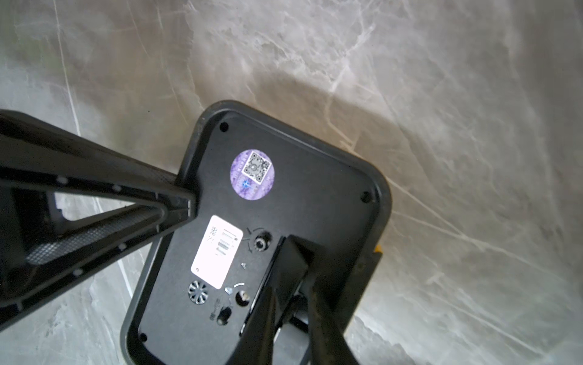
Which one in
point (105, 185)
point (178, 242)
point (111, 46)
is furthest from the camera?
point (111, 46)

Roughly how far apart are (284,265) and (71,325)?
212 mm

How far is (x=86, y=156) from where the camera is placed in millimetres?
95

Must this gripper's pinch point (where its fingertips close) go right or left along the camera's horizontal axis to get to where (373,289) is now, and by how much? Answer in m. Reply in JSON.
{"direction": "right", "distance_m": 0.051}

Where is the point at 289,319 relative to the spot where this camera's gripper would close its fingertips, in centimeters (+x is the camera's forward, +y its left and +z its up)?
(0.3, 0.1, -1.1)

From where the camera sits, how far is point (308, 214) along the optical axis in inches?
3.79

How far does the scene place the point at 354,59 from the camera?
126 mm

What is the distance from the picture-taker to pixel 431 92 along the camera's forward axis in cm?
11.8

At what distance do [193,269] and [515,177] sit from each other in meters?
0.18

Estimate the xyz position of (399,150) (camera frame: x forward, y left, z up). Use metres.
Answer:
(0.122, -0.065, 0.017)

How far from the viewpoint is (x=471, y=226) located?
116 millimetres

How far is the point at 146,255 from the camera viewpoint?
0.516ft

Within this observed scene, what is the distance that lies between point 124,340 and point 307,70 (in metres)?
0.18

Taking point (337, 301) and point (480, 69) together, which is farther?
point (480, 69)

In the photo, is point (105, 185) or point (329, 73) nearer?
point (105, 185)

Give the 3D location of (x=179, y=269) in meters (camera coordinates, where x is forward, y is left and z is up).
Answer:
(0.111, 0.060, -0.044)

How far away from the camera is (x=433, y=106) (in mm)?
118

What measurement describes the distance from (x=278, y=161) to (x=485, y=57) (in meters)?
0.13

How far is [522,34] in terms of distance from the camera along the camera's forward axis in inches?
4.32

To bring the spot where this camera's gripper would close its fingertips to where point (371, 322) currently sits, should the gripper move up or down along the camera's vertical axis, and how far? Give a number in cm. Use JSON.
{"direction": "down", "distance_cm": 3.2}

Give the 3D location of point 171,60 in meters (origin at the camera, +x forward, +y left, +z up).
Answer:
(0.149, 0.087, 0.082)

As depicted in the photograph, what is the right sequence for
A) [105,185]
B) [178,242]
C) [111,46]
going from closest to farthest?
[105,185]
[178,242]
[111,46]

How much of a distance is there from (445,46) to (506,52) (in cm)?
3.0

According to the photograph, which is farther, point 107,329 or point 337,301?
point 107,329

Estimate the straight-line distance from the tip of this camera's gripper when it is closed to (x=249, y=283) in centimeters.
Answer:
2.3

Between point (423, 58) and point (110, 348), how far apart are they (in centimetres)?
29.9

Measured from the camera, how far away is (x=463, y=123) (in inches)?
4.56
